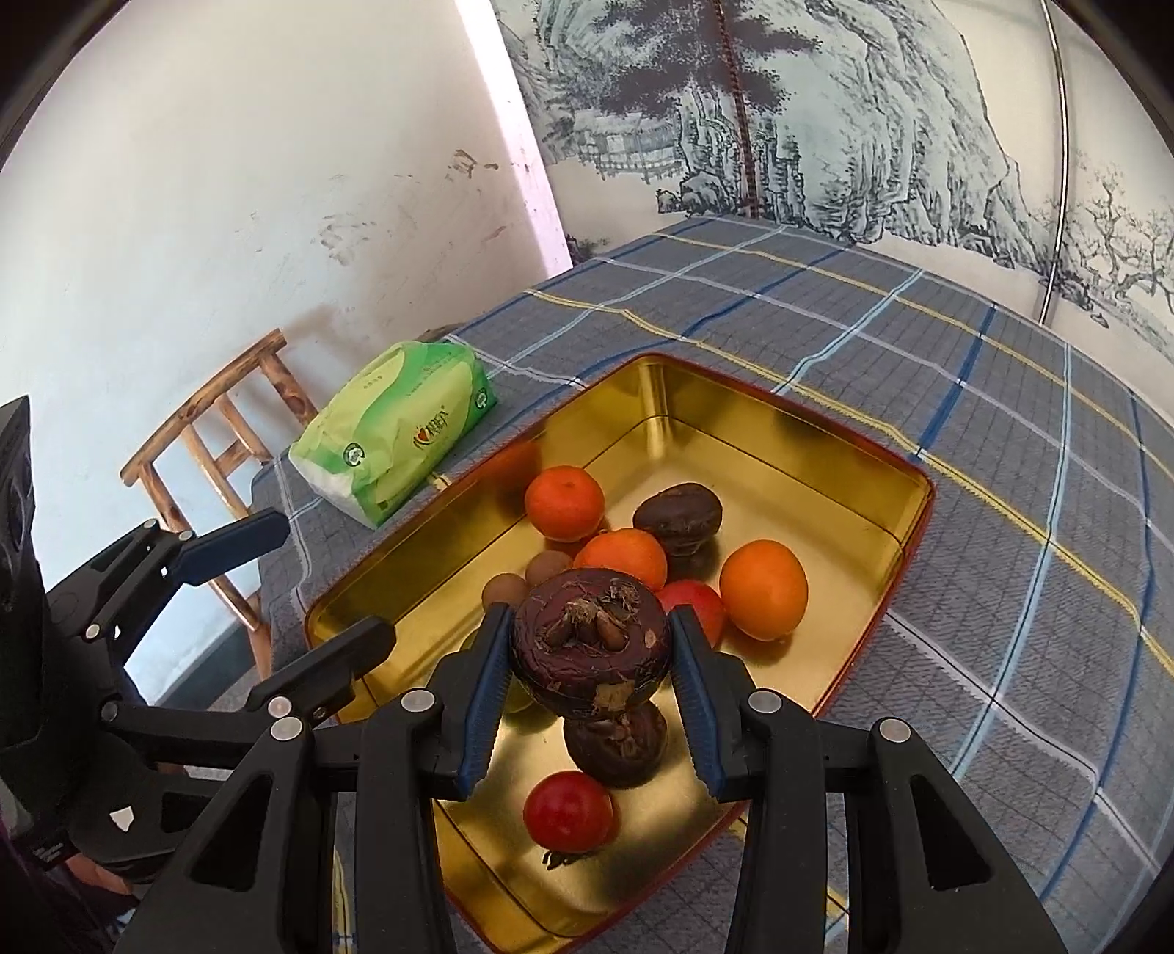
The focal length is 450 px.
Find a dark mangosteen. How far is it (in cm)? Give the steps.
Location: (592, 646)
Opposite edges: (511, 643), (670, 643)
Apparent size = 670 − 511 = 159 px
Real size ≈ 3.9 cm
Distance = focal length × real size ÷ apparent size = 450 × 3.9 ÷ 159 = 11.0 cm
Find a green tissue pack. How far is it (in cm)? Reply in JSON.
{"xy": [398, 429], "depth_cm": 26.3}
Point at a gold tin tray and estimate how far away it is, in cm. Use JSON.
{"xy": [770, 448], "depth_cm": 22.2}
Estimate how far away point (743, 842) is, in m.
0.124
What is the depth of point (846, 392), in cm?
26.7
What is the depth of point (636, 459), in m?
0.264
